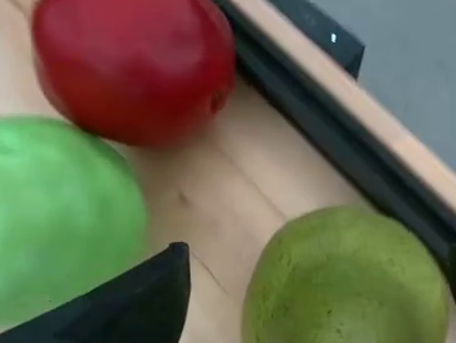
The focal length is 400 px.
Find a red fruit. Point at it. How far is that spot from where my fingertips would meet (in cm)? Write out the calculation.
Where the fingertips would meet: pixel (327, 259), depth ≈ 10.9 cm
Red fruit: pixel (133, 43), depth ≈ 14.1 cm
Ahead = object depth − fingertip depth = 14.1 − 10.9 = 3.2 cm
Right of the fingertips ≈ -6.5 cm
Down from the fingertips ≈ -7.0 cm
Distance = √(ahead² + right² + down²) = √(3.2² + (-6.5)² + (-7.0)²) = 10.1 cm
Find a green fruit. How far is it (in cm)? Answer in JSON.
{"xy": [20, 210], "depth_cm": 12.3}
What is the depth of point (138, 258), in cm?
15.9
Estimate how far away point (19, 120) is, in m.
0.142
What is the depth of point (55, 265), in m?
0.130
